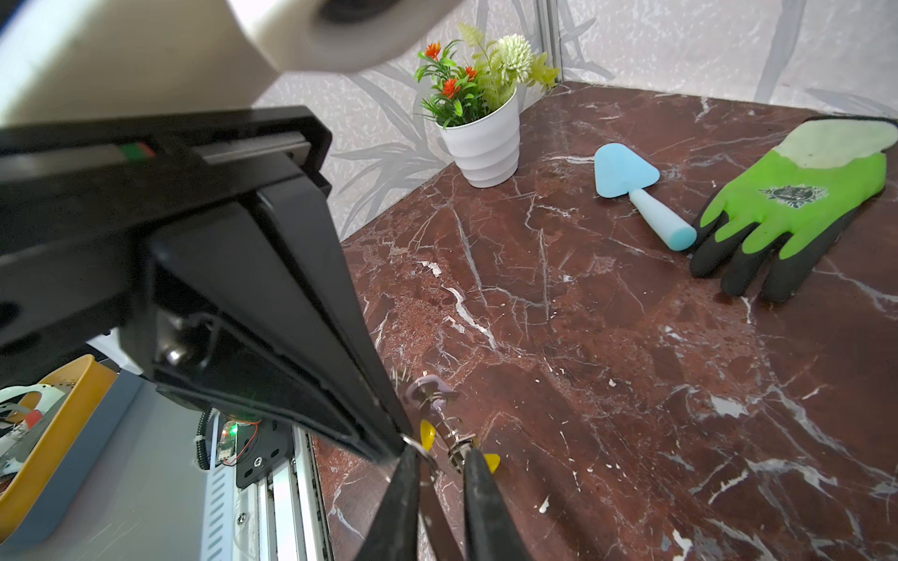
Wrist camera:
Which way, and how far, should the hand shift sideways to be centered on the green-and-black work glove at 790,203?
That's 34 cm right.
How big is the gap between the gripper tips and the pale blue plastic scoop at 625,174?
I'd put it at 45 cm.
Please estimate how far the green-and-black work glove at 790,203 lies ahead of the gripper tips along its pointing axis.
Close to 24 cm.
